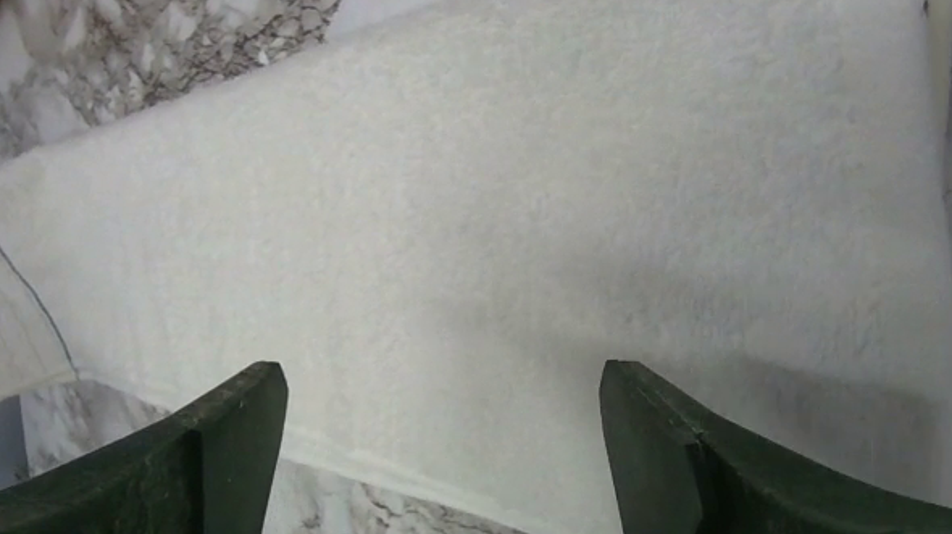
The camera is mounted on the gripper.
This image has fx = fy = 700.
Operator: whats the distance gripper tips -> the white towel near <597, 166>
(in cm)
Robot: 6.4
